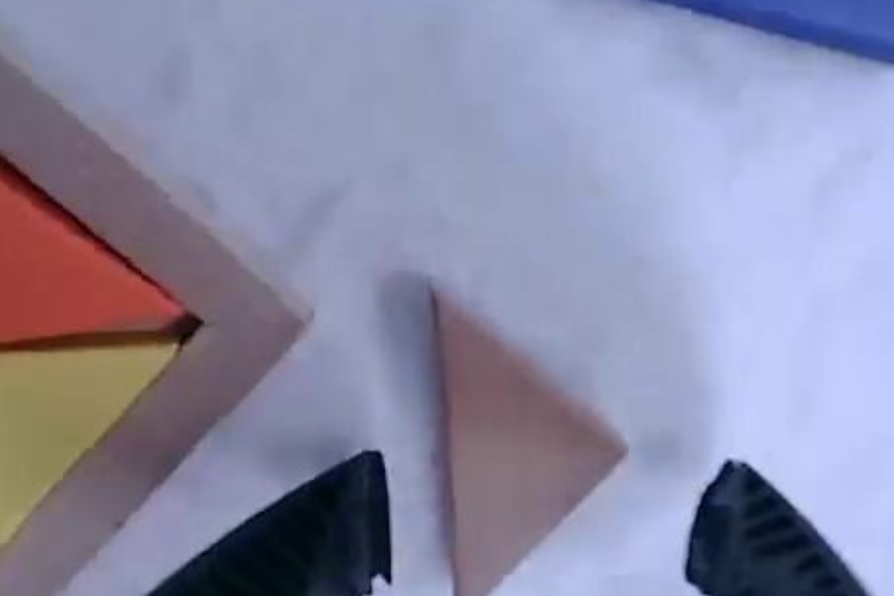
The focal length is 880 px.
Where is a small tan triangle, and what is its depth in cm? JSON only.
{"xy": [517, 443], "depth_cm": 12.3}
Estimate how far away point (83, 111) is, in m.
0.108
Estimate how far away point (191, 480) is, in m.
0.124
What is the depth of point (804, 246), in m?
0.118
